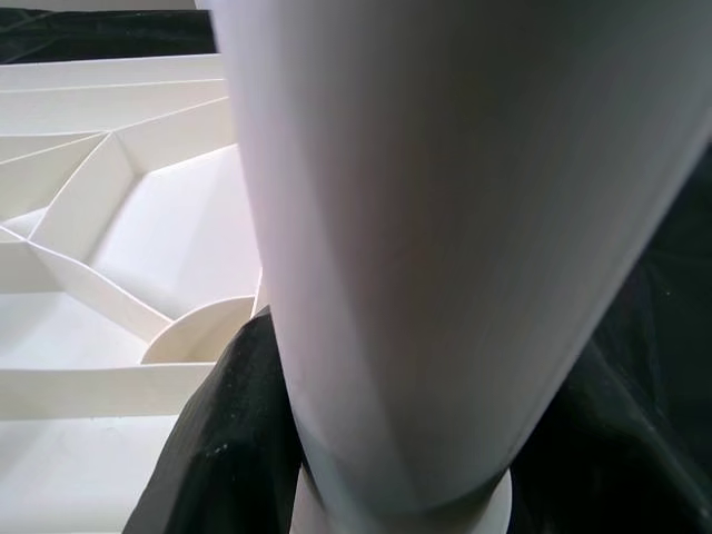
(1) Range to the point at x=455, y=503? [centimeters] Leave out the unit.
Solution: 6.2
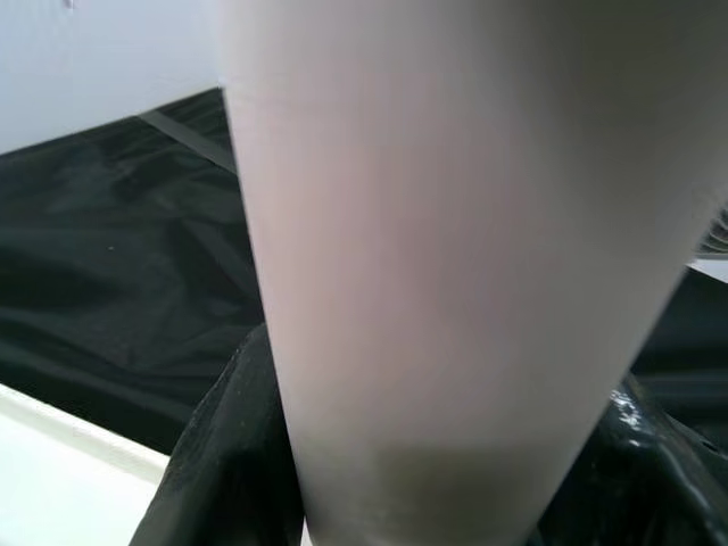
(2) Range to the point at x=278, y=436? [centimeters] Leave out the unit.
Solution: 5.9
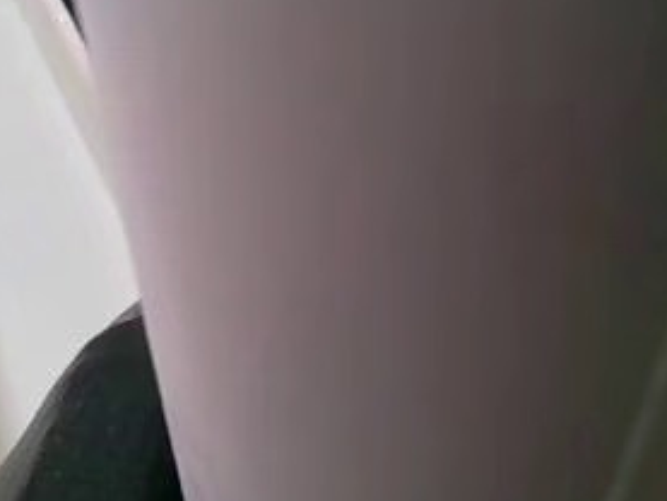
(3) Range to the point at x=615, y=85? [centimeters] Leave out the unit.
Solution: 4.4
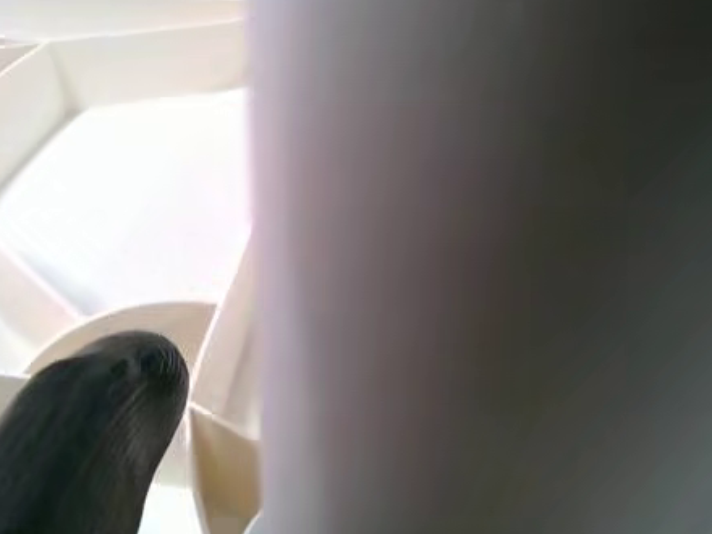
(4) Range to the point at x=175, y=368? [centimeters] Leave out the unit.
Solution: 9.3
